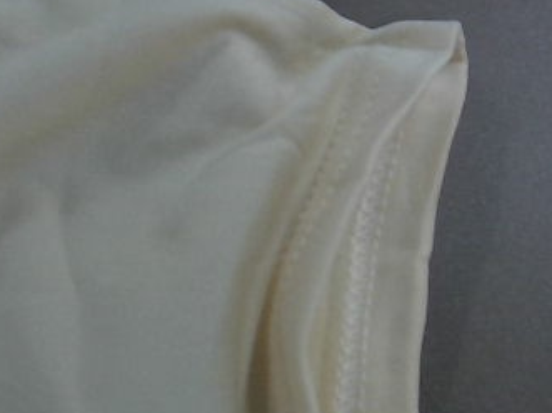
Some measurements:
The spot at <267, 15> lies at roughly 199 mm from the camera.
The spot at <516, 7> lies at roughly 210 mm from the camera.
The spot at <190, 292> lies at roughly 174 mm from the camera.
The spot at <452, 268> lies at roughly 186 mm from the camera.
